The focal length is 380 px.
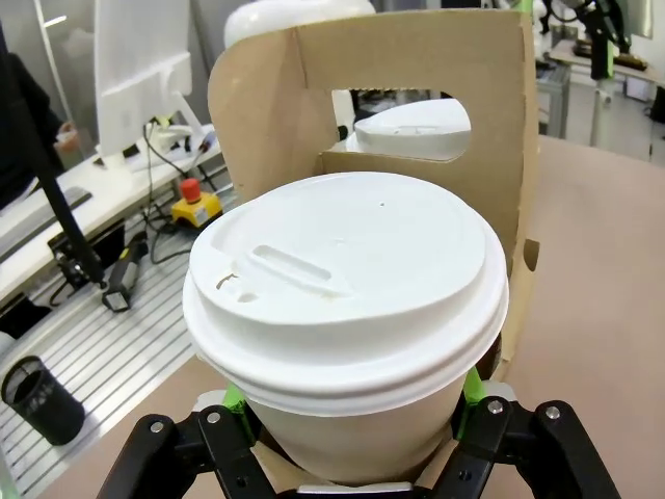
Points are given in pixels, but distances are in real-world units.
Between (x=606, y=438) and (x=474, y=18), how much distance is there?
24.4cm

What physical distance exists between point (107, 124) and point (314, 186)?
63.6cm

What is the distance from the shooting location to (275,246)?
0.090 metres

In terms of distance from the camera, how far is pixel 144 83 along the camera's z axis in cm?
64.7

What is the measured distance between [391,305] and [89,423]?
1.698ft

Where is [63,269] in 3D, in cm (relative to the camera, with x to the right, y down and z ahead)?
(-49.2, 2.3, 57.1)

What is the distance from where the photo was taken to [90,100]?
84.77 inches

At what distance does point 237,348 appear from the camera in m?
0.076

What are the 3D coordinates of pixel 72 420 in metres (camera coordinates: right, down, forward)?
(-0.344, 0.215, 0.381)

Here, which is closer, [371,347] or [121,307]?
[371,347]

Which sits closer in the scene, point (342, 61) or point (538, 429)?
point (538, 429)

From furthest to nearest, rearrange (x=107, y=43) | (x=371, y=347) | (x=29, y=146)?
(x=107, y=43) > (x=29, y=146) > (x=371, y=347)

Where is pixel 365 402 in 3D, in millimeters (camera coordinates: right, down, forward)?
(6, 28, 70)

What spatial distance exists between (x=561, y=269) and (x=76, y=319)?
740 mm

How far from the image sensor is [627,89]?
11.548 feet

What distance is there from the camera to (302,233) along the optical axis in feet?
0.310

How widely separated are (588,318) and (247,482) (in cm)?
29.0

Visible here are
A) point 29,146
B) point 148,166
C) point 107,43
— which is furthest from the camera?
point 148,166

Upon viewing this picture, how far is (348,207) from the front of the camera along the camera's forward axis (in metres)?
0.102

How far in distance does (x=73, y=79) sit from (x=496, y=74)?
2.895 m

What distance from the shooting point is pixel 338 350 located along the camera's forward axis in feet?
0.229

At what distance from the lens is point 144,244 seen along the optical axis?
2.323ft

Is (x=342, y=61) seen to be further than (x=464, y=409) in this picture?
Yes
